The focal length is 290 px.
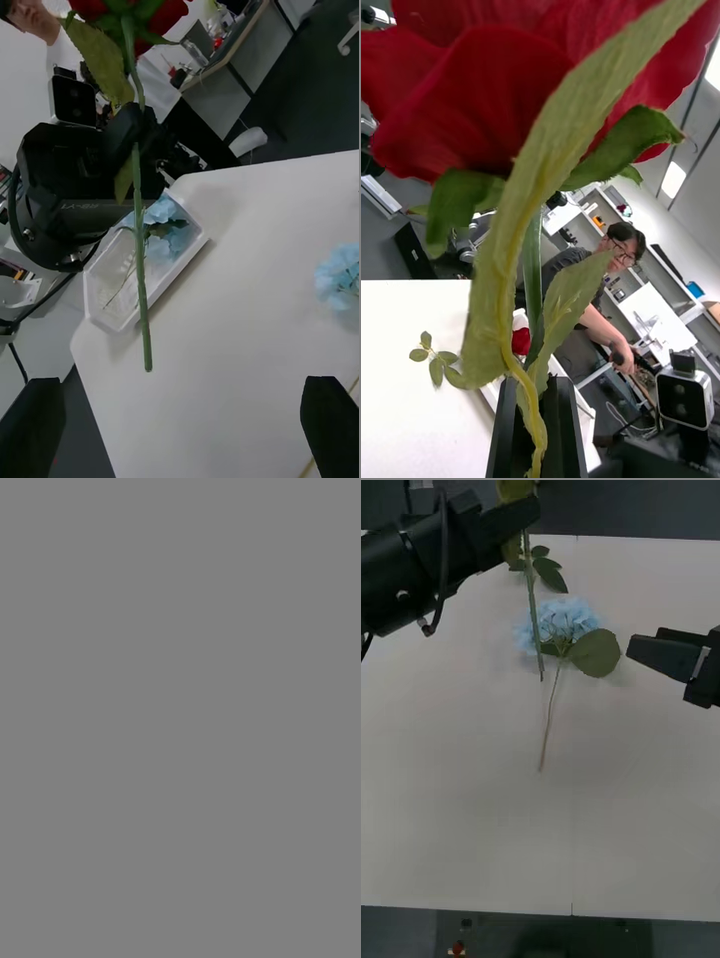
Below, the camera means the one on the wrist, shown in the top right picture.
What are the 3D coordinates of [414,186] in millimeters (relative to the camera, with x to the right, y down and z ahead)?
(-1428, -609, 3360)

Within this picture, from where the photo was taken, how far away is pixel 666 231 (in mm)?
5303

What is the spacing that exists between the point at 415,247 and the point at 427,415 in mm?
1831

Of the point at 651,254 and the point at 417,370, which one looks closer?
the point at 417,370

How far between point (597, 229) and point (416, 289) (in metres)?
4.881

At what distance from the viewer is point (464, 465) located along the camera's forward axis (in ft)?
1.647

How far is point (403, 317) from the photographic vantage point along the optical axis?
62.6 cm

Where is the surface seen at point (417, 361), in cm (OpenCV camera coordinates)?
(-23.8, 24.2, 57.2)

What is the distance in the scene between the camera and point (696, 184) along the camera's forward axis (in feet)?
13.478

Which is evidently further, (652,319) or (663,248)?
(663,248)

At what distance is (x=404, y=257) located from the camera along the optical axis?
2.191 meters

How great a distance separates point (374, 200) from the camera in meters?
2.340

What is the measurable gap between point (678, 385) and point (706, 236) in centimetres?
527.3

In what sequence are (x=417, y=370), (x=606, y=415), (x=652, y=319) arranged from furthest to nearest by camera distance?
(x=606, y=415) → (x=652, y=319) → (x=417, y=370)

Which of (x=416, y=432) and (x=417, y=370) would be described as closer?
(x=416, y=432)

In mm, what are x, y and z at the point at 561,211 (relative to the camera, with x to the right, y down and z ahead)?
(222, -275, 2936)

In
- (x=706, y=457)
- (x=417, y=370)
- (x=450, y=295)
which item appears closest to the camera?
(x=706, y=457)

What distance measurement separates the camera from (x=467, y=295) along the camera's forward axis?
36.78 inches

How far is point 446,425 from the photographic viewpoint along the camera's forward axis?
0.528m

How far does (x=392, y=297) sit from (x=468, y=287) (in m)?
0.358

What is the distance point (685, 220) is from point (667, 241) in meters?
0.479

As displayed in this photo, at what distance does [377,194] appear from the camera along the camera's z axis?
7.622ft

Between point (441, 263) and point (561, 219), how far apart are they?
1.256m
